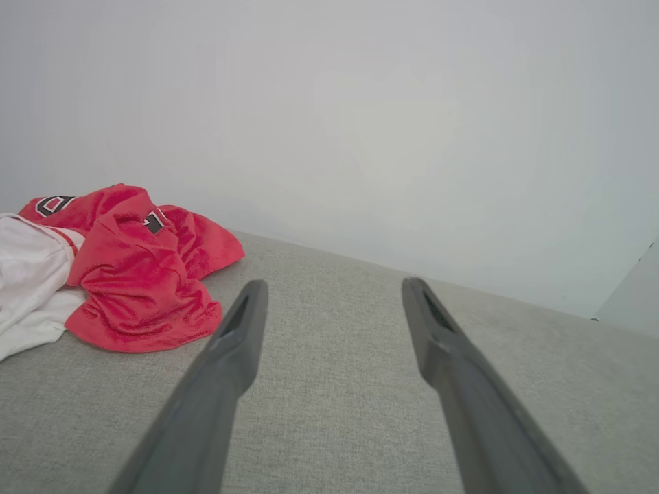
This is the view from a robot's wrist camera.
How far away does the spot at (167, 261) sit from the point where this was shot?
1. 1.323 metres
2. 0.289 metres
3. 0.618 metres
2. 0.289 metres
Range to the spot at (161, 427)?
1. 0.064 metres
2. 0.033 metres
1. 0.064 metres
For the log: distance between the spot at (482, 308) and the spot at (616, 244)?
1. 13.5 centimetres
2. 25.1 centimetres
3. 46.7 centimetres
3. 46.7 centimetres
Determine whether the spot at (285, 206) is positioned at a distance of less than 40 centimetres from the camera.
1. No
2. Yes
1. No
